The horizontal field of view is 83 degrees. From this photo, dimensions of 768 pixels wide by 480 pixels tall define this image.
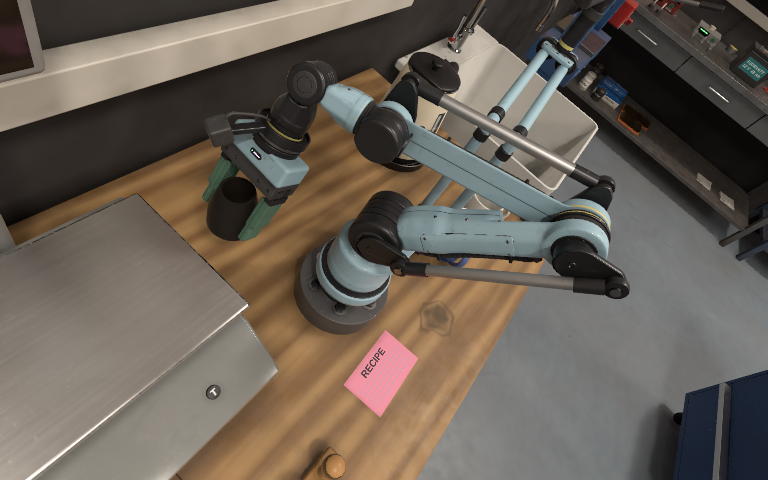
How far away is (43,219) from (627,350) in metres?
2.50

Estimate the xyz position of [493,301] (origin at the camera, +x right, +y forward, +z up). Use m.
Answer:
(0.229, 0.907, -0.129)

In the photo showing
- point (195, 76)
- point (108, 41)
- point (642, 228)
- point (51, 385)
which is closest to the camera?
point (51, 385)

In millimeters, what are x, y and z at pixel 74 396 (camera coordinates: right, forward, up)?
(-325, 455, -164)

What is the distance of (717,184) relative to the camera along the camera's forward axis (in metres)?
3.44

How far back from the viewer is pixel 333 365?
27.36 inches

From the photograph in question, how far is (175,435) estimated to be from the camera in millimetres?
512

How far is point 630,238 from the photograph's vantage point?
2879 millimetres

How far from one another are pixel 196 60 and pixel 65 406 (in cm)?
47.0

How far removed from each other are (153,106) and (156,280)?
0.30 meters

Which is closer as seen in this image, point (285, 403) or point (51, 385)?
point (51, 385)

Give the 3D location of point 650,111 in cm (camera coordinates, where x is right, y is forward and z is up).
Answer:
(228.2, 370.9, 110.0)

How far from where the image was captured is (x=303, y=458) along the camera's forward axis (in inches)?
23.83

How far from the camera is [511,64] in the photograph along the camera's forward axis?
64.53 inches

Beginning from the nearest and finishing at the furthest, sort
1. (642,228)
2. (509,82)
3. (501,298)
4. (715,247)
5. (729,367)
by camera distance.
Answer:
(501,298) → (509,82) → (729,367) → (642,228) → (715,247)

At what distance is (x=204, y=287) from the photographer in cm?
57.2

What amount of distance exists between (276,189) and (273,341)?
0.882 feet

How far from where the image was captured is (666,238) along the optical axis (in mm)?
3068

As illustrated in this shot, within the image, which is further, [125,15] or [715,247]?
[715,247]

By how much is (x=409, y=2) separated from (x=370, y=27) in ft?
0.35

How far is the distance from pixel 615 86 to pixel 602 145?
1.683ft

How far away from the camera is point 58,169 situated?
62.4cm
